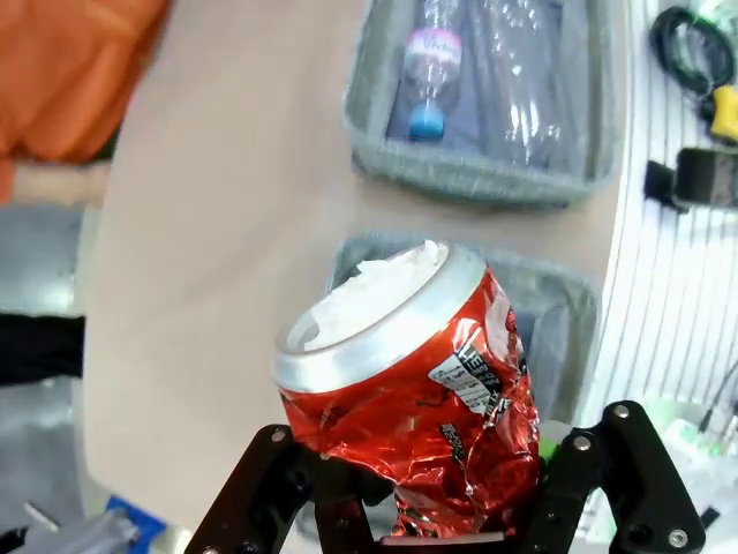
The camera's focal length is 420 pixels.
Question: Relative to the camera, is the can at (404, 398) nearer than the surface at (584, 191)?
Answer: Yes.

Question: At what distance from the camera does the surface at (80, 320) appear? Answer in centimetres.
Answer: 122.3 centimetres.

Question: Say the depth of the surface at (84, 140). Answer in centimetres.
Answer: 46.7 centimetres.

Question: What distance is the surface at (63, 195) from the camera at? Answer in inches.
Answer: 20.3 inches.

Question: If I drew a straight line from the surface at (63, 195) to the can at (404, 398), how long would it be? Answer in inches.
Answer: 26.0 inches.

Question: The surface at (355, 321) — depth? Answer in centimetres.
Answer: 9.4 centimetres.

